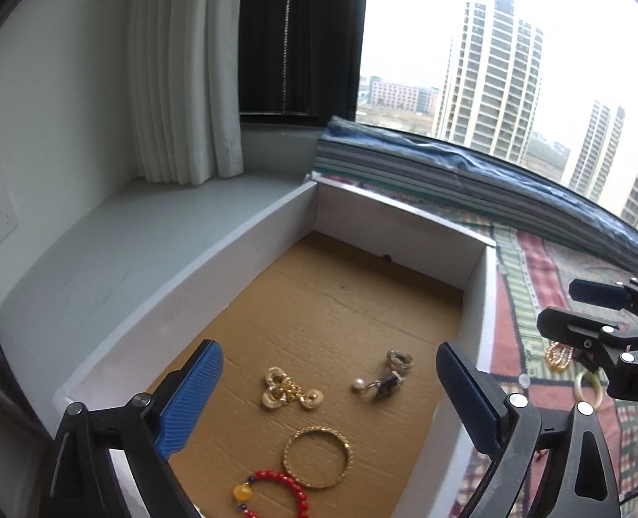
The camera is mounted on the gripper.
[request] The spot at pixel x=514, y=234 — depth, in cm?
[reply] Around 53.1 cm.
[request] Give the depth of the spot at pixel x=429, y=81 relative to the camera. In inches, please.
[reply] Around 23.3 in.
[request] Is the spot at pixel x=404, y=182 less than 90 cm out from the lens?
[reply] Yes.
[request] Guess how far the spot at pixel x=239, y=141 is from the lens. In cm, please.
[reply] Around 66.1 cm.
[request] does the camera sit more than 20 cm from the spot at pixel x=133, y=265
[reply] Yes.
